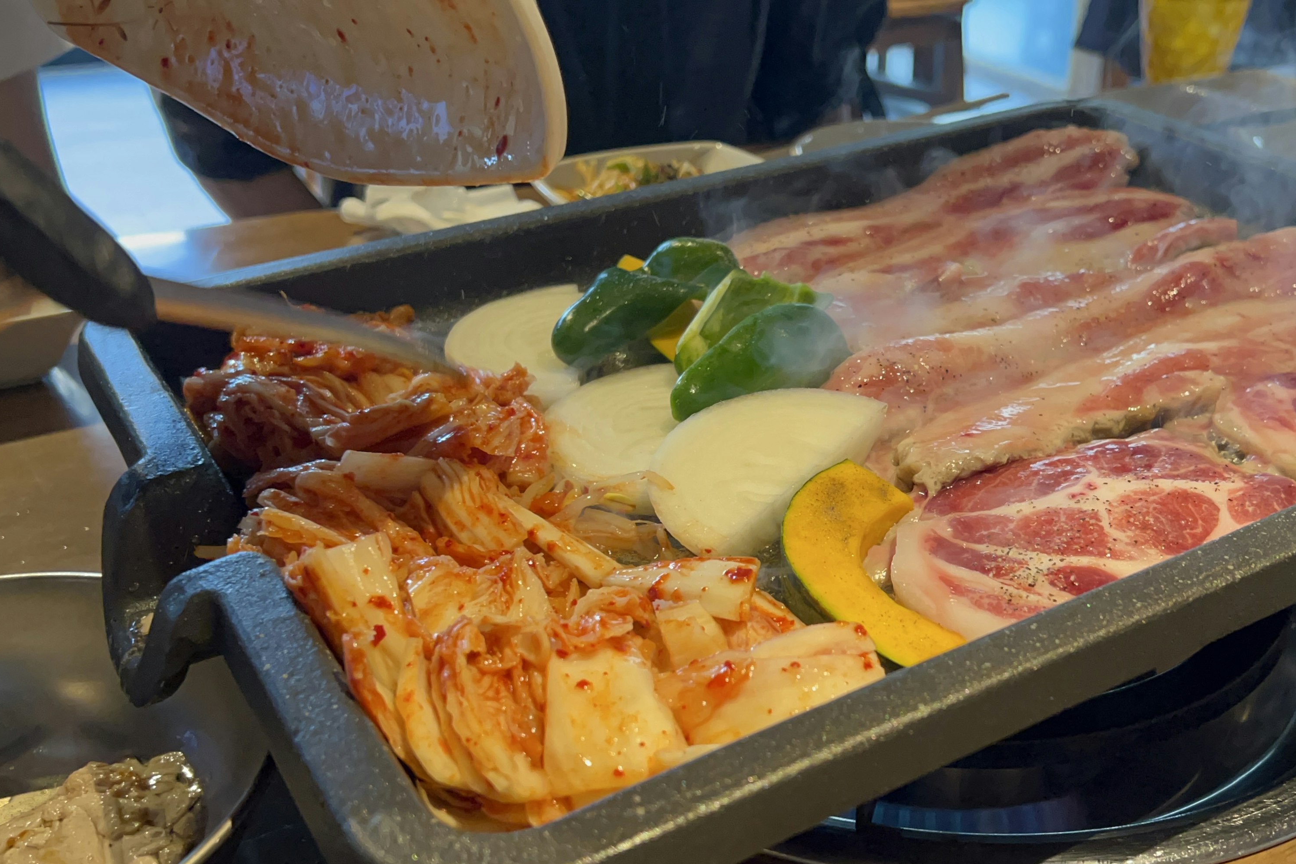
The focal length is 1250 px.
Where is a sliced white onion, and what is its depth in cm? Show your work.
Pixel: (754, 464)
Edge pixels: (660, 517), (873, 398)
Apparent span = sqrt((873 - 660)^2 + (517 - 398)^2) = 244 px
Real span: about 6.5 cm
Distance = focal length * real span / apparent span = 1250 * 6.5 / 244 = 33.3 cm
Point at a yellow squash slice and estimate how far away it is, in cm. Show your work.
Pixel: (841, 553)
Edge pixels: (813, 477), (911, 664)
Apparent span = sqrt((911 - 813)^2 + (664 - 477)^2) = 211 px
Real span: about 5.1 cm
Distance = focal length * real span / apparent span = 1250 * 5.1 / 211 = 30.2 cm
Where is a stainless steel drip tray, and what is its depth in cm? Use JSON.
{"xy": [1192, 770], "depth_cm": 32.2}
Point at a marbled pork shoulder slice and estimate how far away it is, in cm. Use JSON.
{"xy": [1095, 321], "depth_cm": 41.3}
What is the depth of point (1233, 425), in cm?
35.9
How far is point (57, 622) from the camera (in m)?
0.298
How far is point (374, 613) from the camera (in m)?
0.252
